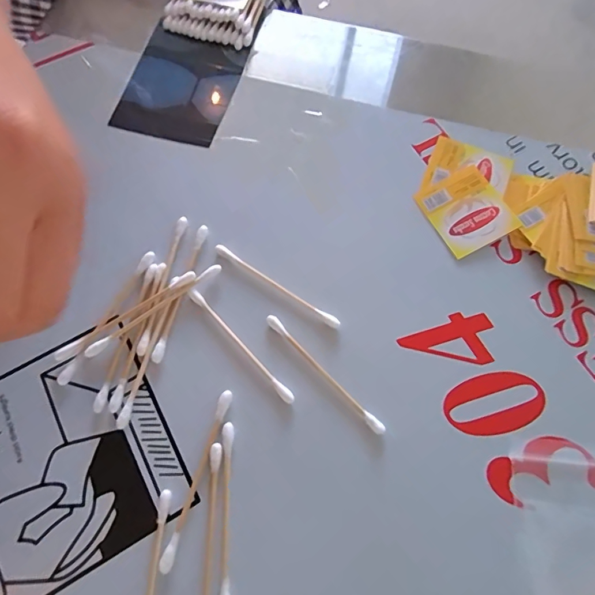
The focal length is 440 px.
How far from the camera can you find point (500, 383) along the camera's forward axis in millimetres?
200

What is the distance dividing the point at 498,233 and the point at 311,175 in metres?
0.10

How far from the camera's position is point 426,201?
23.3 centimetres

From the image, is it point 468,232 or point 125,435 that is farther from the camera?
point 468,232

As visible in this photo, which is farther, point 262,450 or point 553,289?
point 553,289

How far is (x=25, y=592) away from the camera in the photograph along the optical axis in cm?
16.8

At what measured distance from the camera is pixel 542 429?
192 millimetres

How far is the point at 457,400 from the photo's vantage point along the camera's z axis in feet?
0.65

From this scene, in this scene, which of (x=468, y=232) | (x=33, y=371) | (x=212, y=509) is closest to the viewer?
(x=212, y=509)

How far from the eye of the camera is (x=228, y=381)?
7.82 inches

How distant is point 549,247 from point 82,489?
0.24m

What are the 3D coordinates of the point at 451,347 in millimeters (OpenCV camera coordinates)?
(72, 24, 205)

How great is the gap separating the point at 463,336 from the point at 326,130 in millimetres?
136

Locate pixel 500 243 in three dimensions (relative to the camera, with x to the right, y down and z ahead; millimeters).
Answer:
(104, -28, 226)

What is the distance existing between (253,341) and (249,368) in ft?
0.04

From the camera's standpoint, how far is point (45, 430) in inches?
7.46

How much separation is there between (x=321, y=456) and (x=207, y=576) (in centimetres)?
6.2

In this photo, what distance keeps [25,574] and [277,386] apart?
0.12m

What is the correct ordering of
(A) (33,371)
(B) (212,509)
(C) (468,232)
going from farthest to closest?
(C) (468,232) → (A) (33,371) → (B) (212,509)

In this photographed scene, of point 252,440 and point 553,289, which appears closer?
point 252,440

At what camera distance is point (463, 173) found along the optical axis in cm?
23.9

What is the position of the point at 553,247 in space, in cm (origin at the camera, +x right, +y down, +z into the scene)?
(12.7, -2.5, 21.8)

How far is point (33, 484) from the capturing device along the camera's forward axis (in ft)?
0.59
